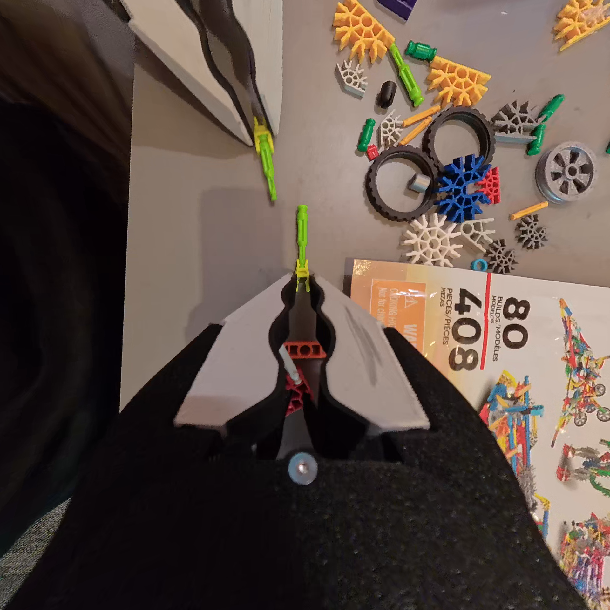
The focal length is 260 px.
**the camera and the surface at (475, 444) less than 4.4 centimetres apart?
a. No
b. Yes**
a

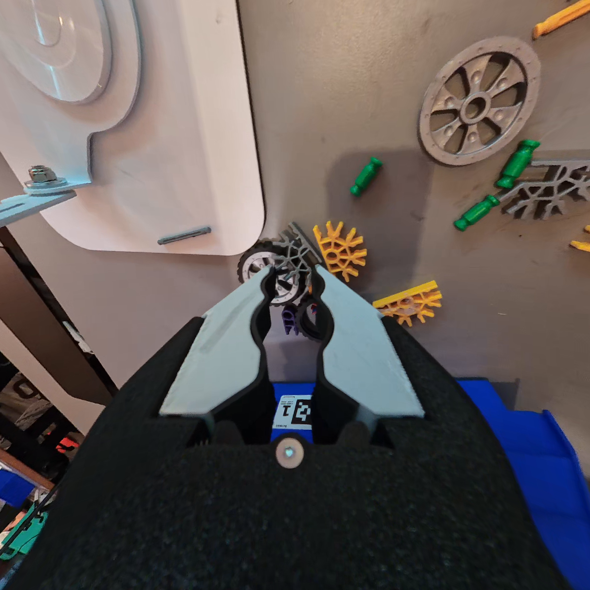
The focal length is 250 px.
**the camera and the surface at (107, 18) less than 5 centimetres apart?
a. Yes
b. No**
b

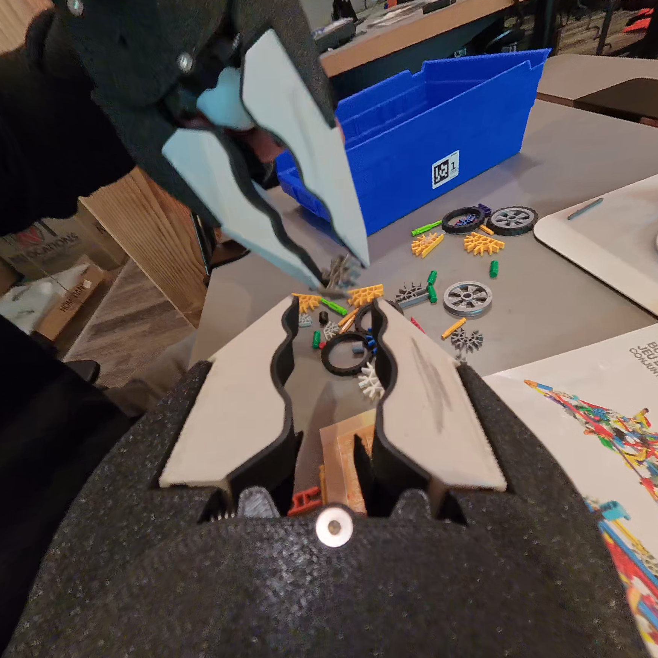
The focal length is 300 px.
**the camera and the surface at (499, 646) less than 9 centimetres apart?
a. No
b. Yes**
b

